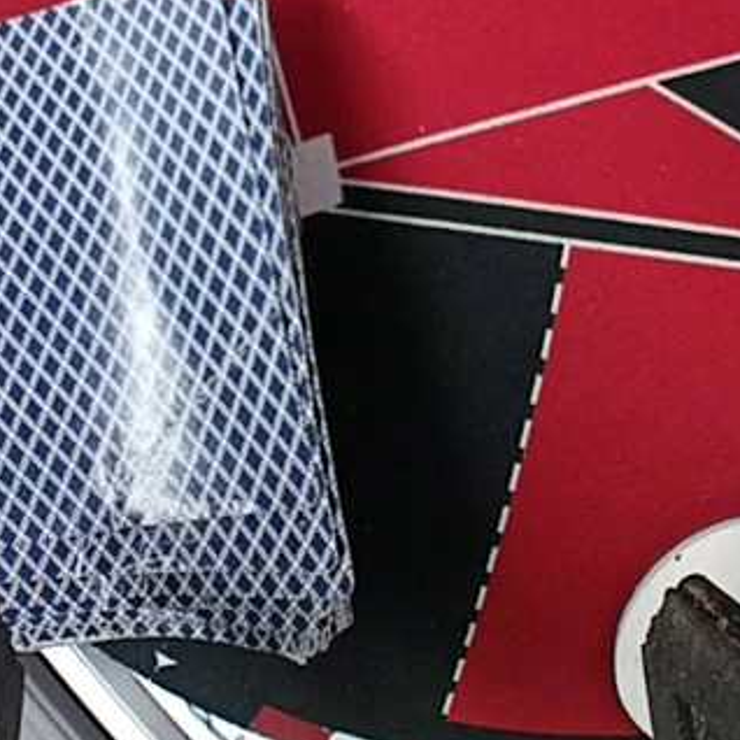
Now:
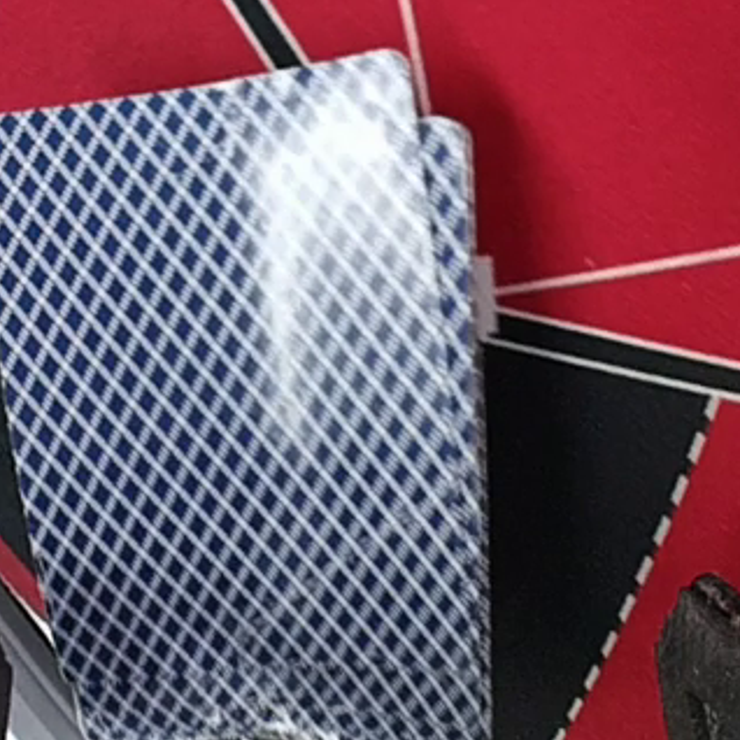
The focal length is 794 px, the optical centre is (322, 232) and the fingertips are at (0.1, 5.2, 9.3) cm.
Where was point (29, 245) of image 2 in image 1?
out of view
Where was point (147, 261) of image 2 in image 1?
[20, 150]
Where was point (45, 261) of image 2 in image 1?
out of view
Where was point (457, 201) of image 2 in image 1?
[255, 51]
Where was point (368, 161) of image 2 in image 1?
[188, 36]
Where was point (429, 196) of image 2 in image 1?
[234, 53]
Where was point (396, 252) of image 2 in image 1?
[212, 104]
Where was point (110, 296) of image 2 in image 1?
out of view
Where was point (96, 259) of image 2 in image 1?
out of view
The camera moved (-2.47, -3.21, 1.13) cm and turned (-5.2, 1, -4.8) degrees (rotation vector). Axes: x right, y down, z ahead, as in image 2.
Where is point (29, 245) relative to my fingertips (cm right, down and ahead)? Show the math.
In image 1: out of view, so can't triangulate
Depth by eye ≈ 10.3 cm
Right of the camera ≈ -4.0 cm
Down from the camera ≈ 0.2 cm
Offset = (right, down, depth) - fingertips = (-4.0, 0.2, 10.3) - (0.1, 5.2, 9.3) = (-4.1, -5.0, 1.0) cm
Would the fingertips close on that exact spot? no
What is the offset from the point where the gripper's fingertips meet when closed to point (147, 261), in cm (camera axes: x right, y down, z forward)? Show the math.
In image 1: (20, 150)
Lens distortion: large, but it has little effect on this depth
With the camera's turn undone = (20, 150) rotated by (5.2, -1, 4.8) degrees = (10, 49)
Parallax in y = 49 - 261 = -212 px
Pixels from centre = 49 - 232 = -183 px
Depth = (focal length · move down - pixels from centre · move ahead) / parallax = (794 · (-3.21) - (-183) · 1.13) / (-212) = (-2548.74 - (-206.79)) / (-212) = -2341.95 / (-212) = 11.0 cm
Right of the camera = (x - centre x) · depth / focal length = (147 - 322) · 11.0 / 794 = -2.4 cm
Down from the camera = (y - centre y) · depth / focal length = (261 - 232) · 11.0 / 794 = 0.4 cm
Offset = (right, down, depth) - fingertips = (-2.4, 0.4, 11.0) - (0.1, 5.2, 9.3) = (-2.5, -4.8, 1.7) cm
Would the fingertips close on that exact spot? no
